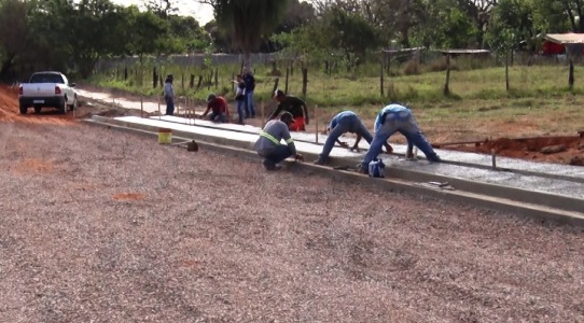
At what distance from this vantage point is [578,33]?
72501mm

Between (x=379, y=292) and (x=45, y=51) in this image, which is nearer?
(x=379, y=292)

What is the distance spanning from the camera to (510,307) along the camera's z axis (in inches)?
275

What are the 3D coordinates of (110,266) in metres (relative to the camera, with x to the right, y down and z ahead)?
(-1.54, 0.89, 8.36)

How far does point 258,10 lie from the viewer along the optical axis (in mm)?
31234

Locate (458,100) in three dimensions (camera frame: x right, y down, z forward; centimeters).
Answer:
(493, -181, 2990)

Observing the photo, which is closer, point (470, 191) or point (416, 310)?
point (416, 310)

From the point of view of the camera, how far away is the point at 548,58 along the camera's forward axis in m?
57.6

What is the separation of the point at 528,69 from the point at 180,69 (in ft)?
58.8

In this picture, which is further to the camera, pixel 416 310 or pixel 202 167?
pixel 202 167

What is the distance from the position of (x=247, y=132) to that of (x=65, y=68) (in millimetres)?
44034

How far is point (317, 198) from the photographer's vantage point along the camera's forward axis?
12.7 m

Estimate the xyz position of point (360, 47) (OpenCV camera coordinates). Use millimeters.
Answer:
(3839, -6398, 56403)

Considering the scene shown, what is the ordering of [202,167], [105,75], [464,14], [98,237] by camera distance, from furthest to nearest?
[464,14], [105,75], [202,167], [98,237]

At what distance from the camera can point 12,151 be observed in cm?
1913

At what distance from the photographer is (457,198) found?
1212cm

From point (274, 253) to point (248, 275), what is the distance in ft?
3.14

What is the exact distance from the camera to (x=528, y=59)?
5503 centimetres

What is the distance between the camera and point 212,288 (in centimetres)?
758

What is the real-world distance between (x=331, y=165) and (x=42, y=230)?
21.7ft

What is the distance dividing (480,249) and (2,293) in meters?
4.30

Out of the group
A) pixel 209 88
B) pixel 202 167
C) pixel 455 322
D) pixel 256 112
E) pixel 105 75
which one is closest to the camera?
pixel 455 322

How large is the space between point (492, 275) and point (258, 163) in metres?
9.76
